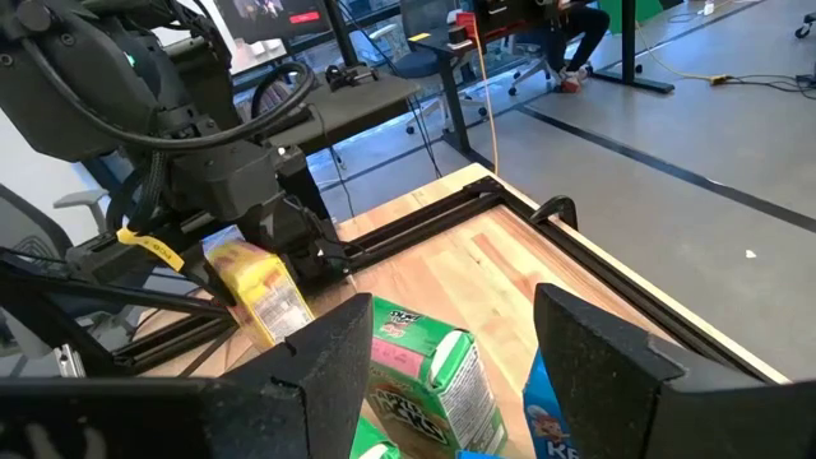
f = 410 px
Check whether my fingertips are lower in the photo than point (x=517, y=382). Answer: No.
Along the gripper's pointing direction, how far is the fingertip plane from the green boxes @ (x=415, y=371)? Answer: About 70 millimeters, forward only.
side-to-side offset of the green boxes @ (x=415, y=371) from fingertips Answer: Estimate: 12 millimeters left.
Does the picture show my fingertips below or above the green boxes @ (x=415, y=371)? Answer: The fingertips appear above the green boxes @ (x=415, y=371) in the picture.
